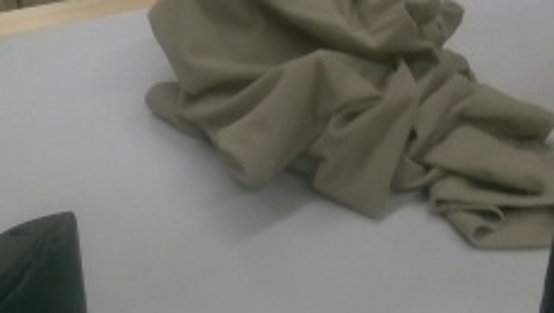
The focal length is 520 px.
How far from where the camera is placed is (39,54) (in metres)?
0.36

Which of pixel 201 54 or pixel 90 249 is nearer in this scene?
pixel 90 249

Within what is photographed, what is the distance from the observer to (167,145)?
0.915 feet

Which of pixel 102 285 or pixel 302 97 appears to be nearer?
pixel 102 285

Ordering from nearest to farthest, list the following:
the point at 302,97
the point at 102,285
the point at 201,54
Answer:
the point at 102,285, the point at 302,97, the point at 201,54

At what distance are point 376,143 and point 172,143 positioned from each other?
4.32 inches

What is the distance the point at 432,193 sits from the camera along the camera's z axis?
0.25 m

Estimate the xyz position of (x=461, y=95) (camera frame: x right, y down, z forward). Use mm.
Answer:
(93, -31, 272)

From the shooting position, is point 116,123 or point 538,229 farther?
point 116,123

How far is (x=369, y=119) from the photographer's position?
23.1 cm

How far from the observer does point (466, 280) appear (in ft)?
0.70

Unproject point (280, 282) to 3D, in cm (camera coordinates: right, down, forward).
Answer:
(0.1, 5.1, 20.7)

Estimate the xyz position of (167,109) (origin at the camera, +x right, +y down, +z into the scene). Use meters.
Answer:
(-0.061, -0.026, 0.293)

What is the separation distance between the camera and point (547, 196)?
24.7 centimetres

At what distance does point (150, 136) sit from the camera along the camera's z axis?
28.5cm

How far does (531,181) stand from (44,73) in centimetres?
28.8

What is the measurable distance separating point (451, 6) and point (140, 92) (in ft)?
0.63

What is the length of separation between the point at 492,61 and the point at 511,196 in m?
0.17

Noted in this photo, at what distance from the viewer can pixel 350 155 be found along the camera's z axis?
23.5cm

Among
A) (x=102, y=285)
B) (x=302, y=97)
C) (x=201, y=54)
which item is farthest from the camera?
(x=201, y=54)

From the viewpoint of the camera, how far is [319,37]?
9.97 inches

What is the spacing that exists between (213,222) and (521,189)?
0.14 m

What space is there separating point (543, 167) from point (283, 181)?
0.13m
